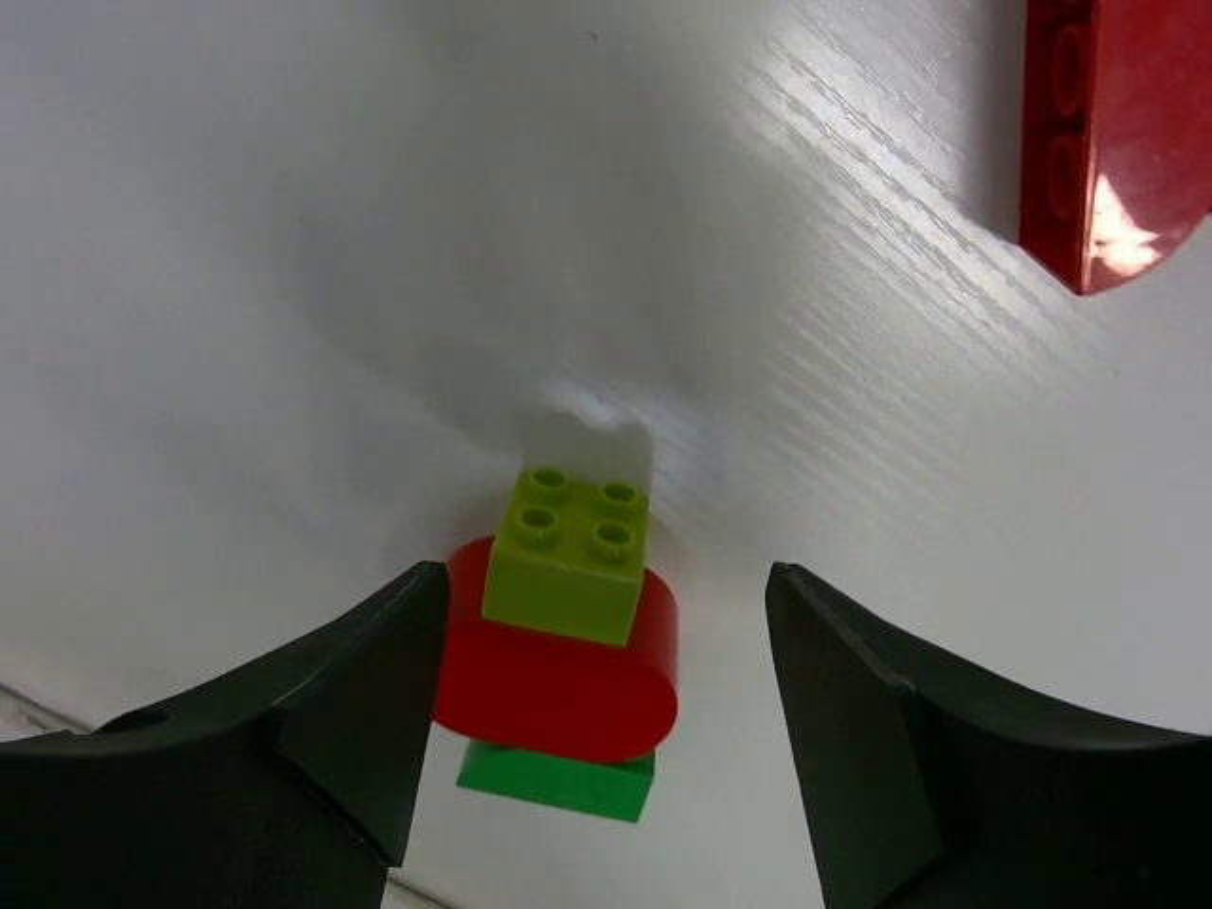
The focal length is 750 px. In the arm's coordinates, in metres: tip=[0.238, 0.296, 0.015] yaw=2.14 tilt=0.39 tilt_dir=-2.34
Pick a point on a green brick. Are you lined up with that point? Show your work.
Green brick: pixel (565, 569)
Spot straight below the gripper: (607, 562)
Offset right in the picture ≈ -0.008 m
Offset up in the picture ≈ 0.000 m
Picture right, in the arm's axes = (cos(yaw), sin(yaw)) = (cos(2.14), sin(2.14)) = (-0.539, 0.842)
Picture up, in the arm's axes = (-sin(yaw), cos(yaw)) = (-0.842, -0.539)
Move = offset right · picture right + offset up · picture up = -0.008 · (-0.539, 0.842) + 0.000 · (-0.842, -0.539) = (0.004, -0.007) m
Goal = tip + move = (0.238, 0.296) + (0.004, -0.007) = (0.242, 0.289) m
Length of the move = √(0.004² + (-0.007)²) = 0.008 m
Lined up (within 0.02 m)? 0.008 < 0.02, so yes
